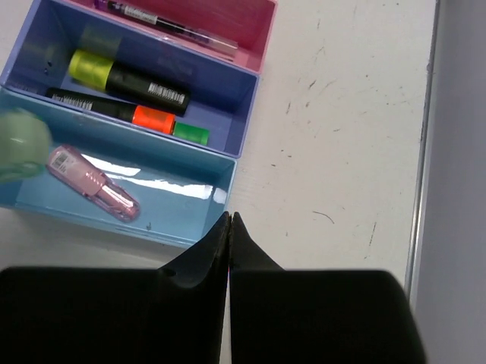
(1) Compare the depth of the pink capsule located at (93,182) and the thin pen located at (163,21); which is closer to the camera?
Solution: the pink capsule
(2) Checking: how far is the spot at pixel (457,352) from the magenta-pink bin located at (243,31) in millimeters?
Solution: 426 mm
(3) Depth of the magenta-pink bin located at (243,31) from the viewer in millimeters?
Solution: 297 mm
